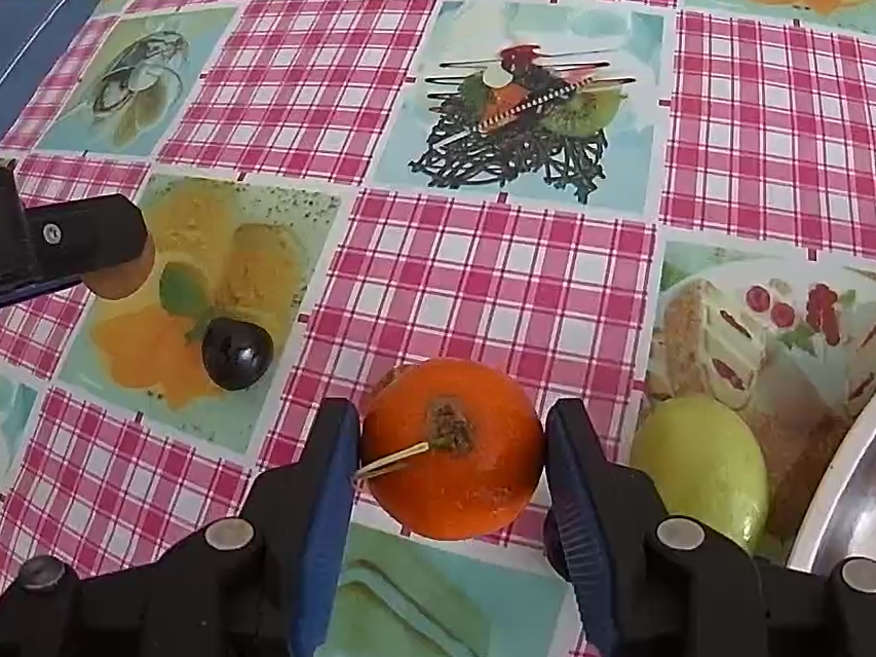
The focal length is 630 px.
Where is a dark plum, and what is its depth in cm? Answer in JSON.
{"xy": [236, 354], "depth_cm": 21.6}
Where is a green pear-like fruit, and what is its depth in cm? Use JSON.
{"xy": [701, 467], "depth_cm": 15.3}
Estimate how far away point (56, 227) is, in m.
0.13
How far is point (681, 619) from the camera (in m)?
0.07
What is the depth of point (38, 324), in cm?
26.9
